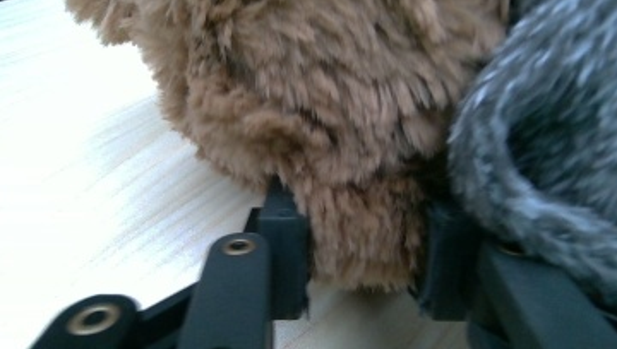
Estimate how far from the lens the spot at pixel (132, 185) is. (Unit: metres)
0.161 m.
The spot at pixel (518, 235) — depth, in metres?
0.066 m.
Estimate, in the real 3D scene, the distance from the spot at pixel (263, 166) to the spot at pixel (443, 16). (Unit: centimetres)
5.0 cm.
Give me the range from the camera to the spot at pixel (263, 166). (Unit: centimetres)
8.8 cm.
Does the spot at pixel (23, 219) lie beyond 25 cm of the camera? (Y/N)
N.
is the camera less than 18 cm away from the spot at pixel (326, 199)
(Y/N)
Y.
